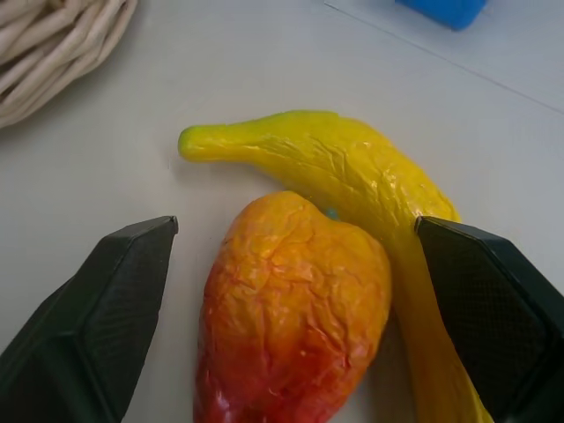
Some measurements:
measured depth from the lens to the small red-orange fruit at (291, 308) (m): 0.077
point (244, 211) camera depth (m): 0.098
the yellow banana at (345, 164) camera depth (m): 0.109
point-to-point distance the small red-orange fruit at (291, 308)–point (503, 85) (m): 0.194
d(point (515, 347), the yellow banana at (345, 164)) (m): 0.065
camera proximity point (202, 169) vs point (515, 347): point (515, 347)
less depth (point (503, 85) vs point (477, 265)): point (477, 265)
